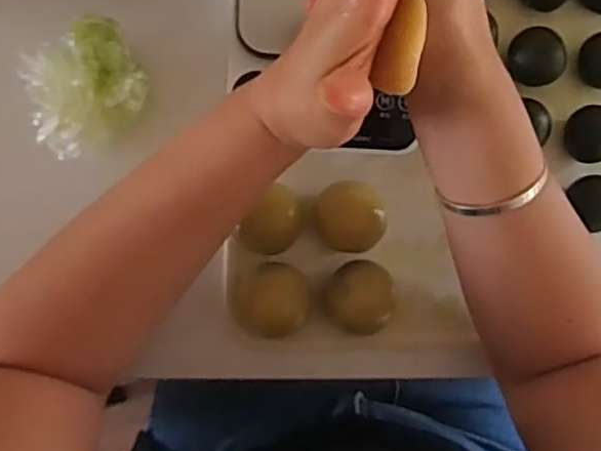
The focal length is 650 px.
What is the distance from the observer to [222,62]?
0.47 meters

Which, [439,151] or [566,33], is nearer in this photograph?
[439,151]

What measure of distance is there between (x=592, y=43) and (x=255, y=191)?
0.26 metres

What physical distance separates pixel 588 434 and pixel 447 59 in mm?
200

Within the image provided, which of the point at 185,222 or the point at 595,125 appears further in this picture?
the point at 595,125

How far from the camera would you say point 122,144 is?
445 millimetres

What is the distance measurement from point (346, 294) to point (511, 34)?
0.21 m

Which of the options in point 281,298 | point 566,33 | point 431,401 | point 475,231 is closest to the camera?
point 475,231

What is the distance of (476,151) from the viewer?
327 millimetres

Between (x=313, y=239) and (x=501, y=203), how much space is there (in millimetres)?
143

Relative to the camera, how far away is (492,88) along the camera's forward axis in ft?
1.00

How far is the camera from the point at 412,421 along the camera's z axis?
55.4 cm

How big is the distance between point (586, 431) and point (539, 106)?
221 millimetres

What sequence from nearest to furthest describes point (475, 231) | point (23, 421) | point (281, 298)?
point (23, 421), point (475, 231), point (281, 298)

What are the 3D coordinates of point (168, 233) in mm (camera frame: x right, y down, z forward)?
(-68, 4, 344)

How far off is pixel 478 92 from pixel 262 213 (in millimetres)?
163

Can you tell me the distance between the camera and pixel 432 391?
612 mm

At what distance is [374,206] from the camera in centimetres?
42.2

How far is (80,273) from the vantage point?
344 millimetres

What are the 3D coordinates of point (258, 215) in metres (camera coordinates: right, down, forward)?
(-0.026, -0.006, 0.415)

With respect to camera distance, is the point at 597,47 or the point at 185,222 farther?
the point at 597,47

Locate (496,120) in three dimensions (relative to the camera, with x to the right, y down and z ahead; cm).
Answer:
(9.7, -5.2, 31.6)

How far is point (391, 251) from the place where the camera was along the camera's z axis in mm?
457
